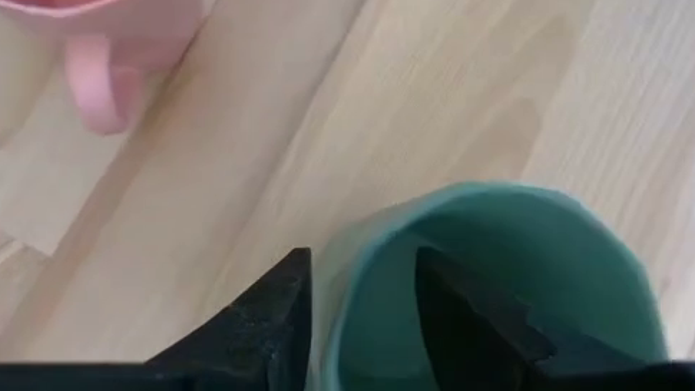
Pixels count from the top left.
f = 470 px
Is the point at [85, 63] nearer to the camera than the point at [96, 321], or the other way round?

point at [85, 63]

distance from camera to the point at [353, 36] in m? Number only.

0.223

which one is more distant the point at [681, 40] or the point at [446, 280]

point at [681, 40]

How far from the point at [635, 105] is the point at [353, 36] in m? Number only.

0.166

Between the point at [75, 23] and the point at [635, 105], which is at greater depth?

point at [635, 105]

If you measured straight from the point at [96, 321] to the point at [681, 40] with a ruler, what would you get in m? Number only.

0.354

